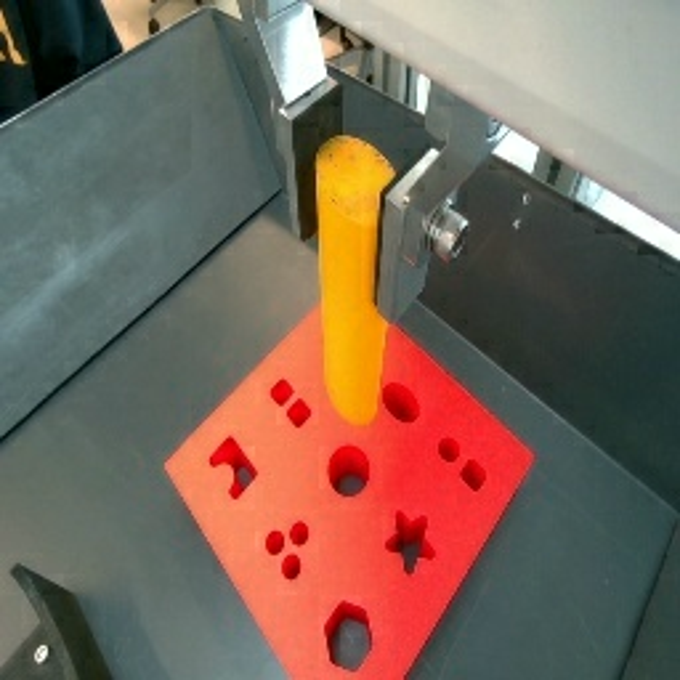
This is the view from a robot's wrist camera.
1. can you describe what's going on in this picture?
a metal gripper is positioned around an upright yellow-orange peg above a red board with variously shaped holes cut into it. the board sits on a dark grey surface with raised sides.
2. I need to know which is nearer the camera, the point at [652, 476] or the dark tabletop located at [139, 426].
The point at [652, 476].
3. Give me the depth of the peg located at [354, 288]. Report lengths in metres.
0.146 m.
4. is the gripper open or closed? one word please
closed
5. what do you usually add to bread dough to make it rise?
yeast
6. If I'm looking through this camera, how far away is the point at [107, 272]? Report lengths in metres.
0.498 m.
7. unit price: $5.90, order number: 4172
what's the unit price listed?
the unit price is $5.90.
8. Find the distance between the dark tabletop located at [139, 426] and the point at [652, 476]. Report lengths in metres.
0.504 m.
